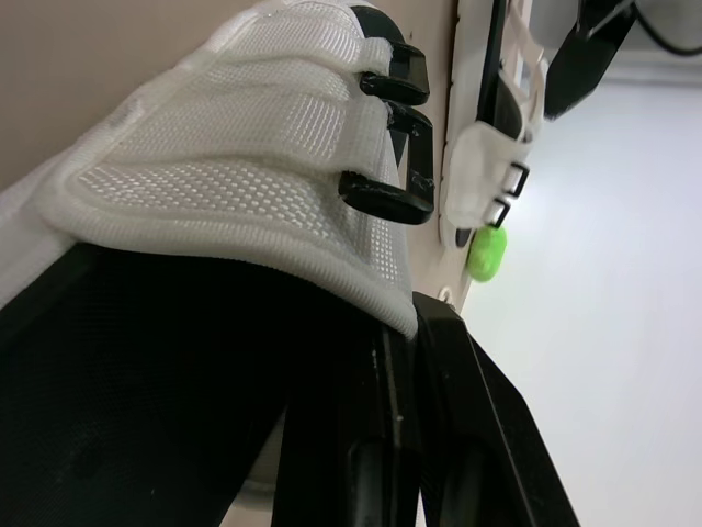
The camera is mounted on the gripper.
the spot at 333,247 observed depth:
0.063 m
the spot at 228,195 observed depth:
0.064 m
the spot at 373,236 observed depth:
0.070 m
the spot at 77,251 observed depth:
0.065 m
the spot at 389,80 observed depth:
0.096 m
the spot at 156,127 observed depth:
0.082 m
